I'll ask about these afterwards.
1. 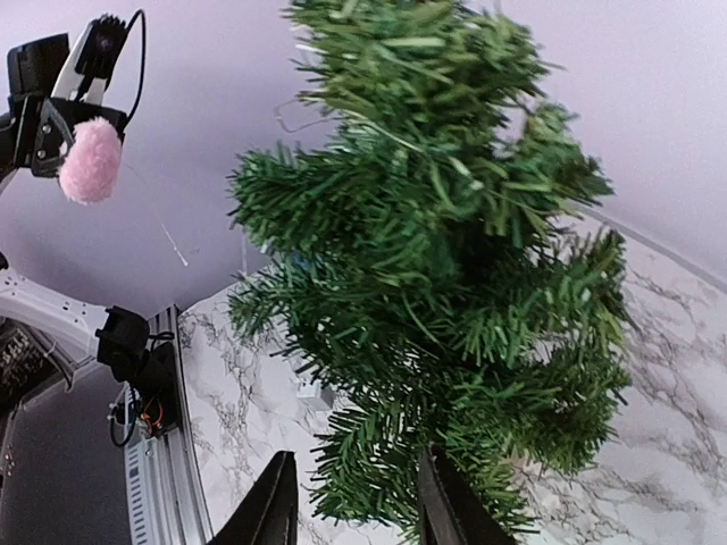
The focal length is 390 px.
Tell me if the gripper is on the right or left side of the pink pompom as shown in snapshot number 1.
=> right
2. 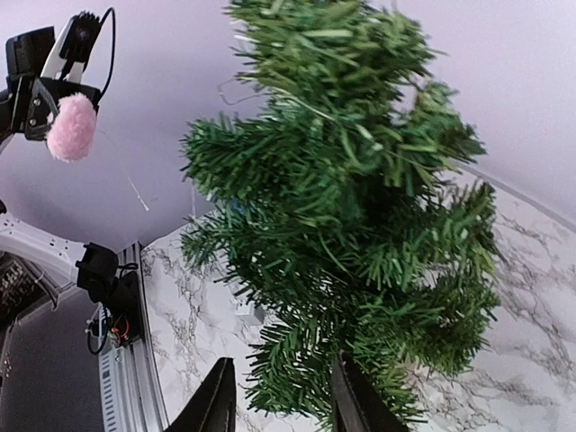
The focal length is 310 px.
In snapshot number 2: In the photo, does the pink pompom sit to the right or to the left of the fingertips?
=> left
